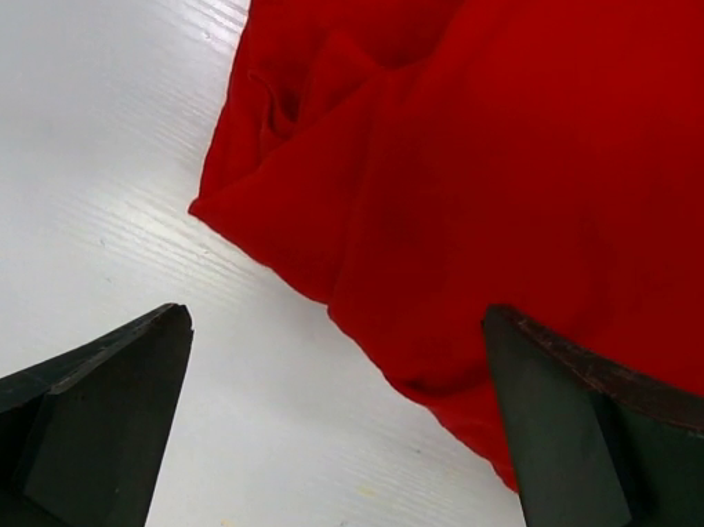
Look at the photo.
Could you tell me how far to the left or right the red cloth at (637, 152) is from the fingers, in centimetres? 10.0 centimetres right
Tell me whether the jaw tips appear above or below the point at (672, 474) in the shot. Above
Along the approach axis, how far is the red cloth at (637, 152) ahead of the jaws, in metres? About 0.059 metres
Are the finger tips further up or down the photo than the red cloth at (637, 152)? Down
